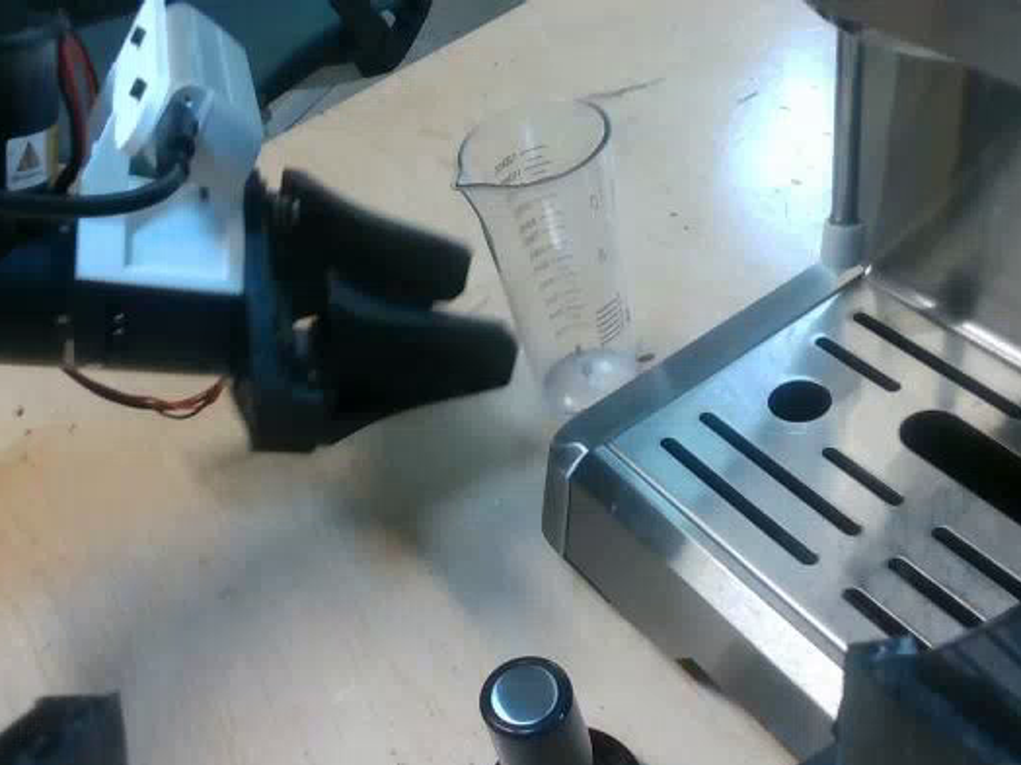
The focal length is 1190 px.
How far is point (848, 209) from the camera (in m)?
0.370
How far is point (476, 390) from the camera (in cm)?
40.6
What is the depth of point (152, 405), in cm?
53.2
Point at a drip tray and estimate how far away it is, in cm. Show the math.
Position in the image: (858, 481)
Edges: (638, 624), (1011, 364)
Size in the image = sqrt((1011 - 638)^2 + (624 - 364)^2) = 455 px
Real size: about 13.6 cm
Distance = focal length * real size / size in the image = 1190 * 13.6 / 455 = 35.6 cm
